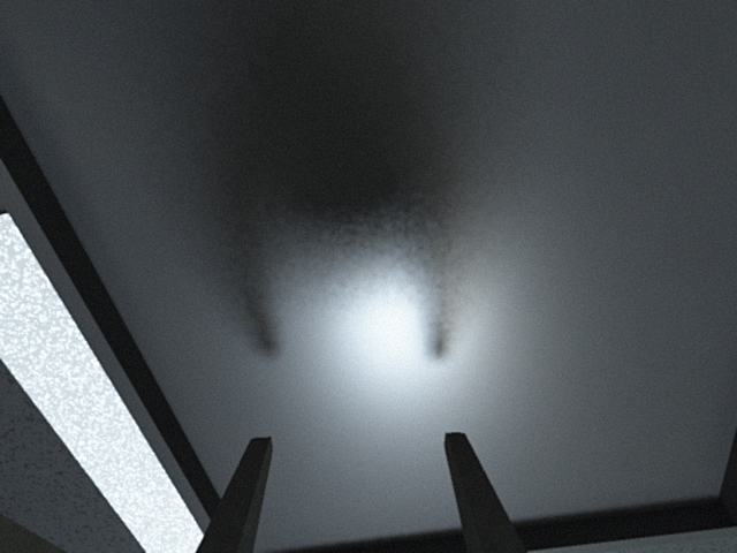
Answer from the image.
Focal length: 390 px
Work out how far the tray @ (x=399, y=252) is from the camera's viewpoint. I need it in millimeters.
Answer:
around 139 mm
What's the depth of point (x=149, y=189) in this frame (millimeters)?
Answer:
around 130 mm
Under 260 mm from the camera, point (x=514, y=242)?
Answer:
yes
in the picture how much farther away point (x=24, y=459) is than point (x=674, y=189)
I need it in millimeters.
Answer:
around 62 mm
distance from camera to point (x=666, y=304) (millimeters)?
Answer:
around 148 mm
